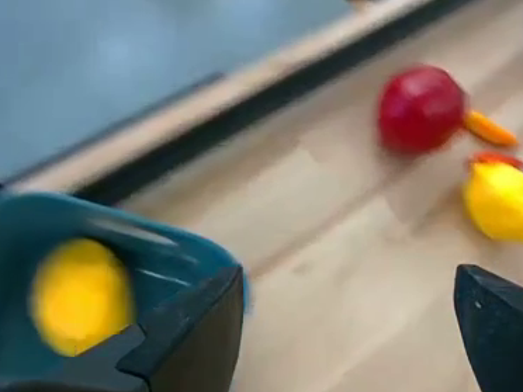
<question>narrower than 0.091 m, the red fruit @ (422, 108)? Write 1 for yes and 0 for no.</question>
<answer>1</answer>
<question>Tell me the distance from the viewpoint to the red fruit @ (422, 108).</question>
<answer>That's 32.6 cm.</answer>
